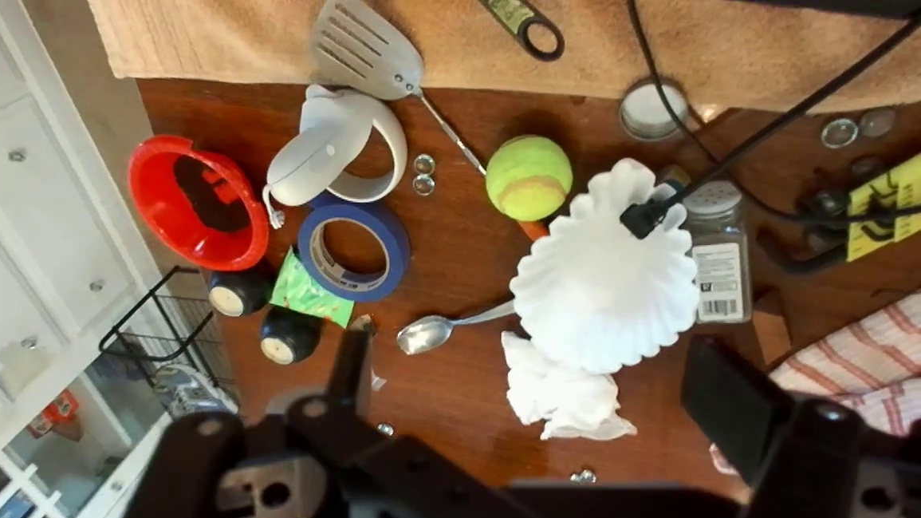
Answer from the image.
In a largest-first ranking, would it be wrong to place the ball ahead of the fluted paper seen at x=606, y=274?
(A) no
(B) yes
Answer:
(B) yes
Which of the ball or the fluted paper seen at x=606, y=274 would a compact lightbox more easily hold for photographing?
(A) the fluted paper
(B) the ball
Answer:
(B) the ball
